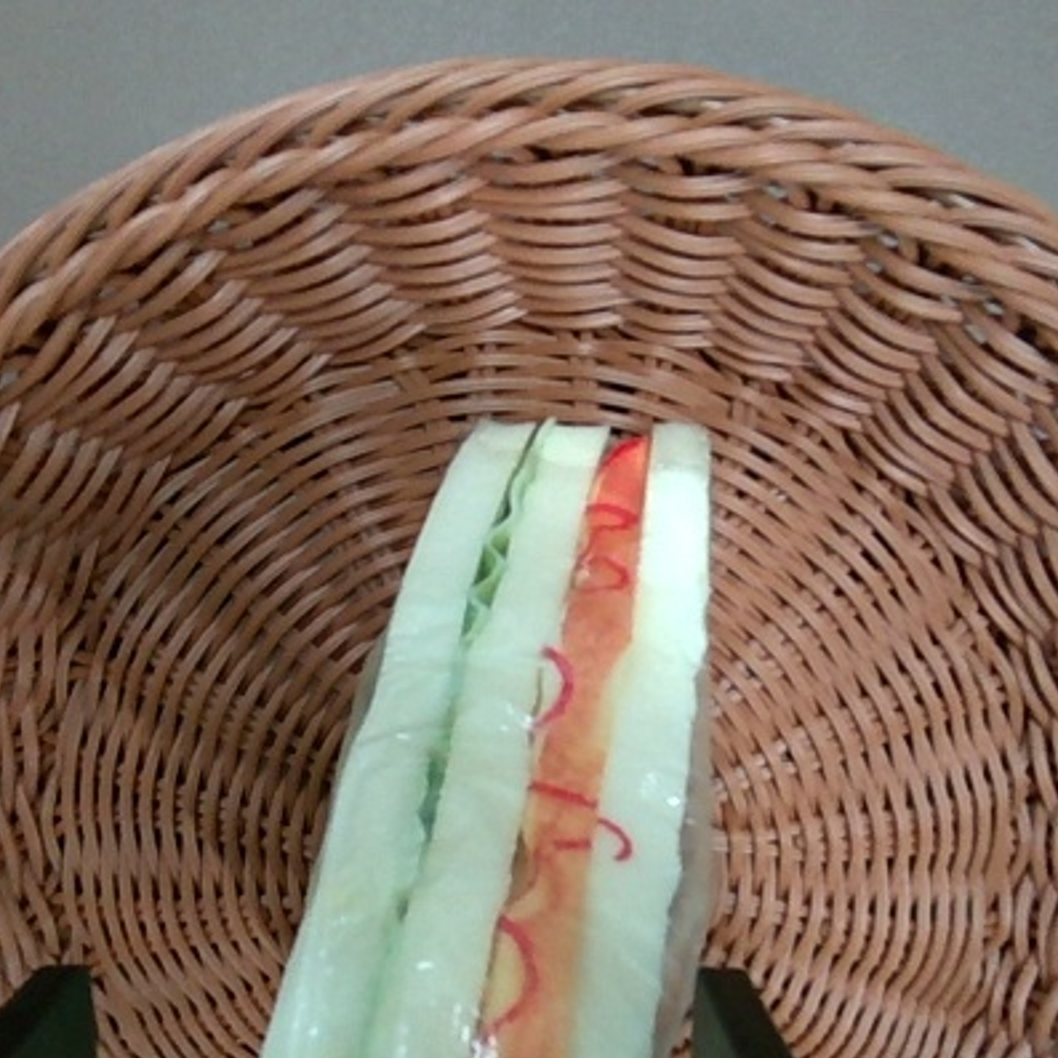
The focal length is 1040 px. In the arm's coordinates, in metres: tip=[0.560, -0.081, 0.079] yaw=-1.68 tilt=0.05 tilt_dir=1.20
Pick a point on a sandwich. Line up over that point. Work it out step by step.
Sandwich: at (513, 880)
Spot straight below the gripper: (402, 984)
Offset right in the picture ≈ 0.017 m
Offset up in the picture ≈ 0.025 m
Picture right, in the arm's axes = (cos(yaw), sin(yaw)) = (cos(-1.68), sin(-1.68)) = (-0.109, -0.994)
Picture up, in the arm's axes = (-sin(yaw), cos(yaw)) = (0.994, -0.109)
Move = offset right * picture right + offset up * picture up = 0.017 * (-0.109, -0.994) + 0.025 * (0.994, -0.109) = (0.023, -0.020) m
Target = tip + move = (0.560, -0.081) + (0.023, -0.020) = (0.583, -0.101) m
Length of the move = sqrt(0.023^2 + (-0.020)^2) = 0.030 m
Lined up to begin with (within 0.02 m)? 0.030 >= 0.02, so no
